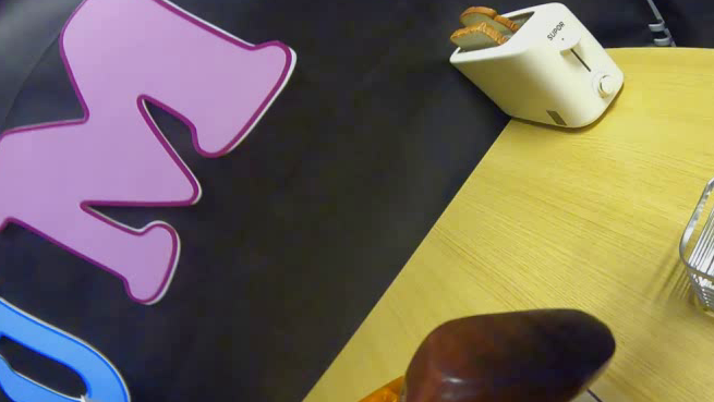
Depth check: which is nearer the camera, the surface at (505, 223) or the surface at (527, 266)? The surface at (527, 266) is closer.
Find the distance between the toaster at (537, 63) and the camera. I'd say 13.0 inches.
distance from camera to the surface at (382, 243)? 20.7 inches from the camera.
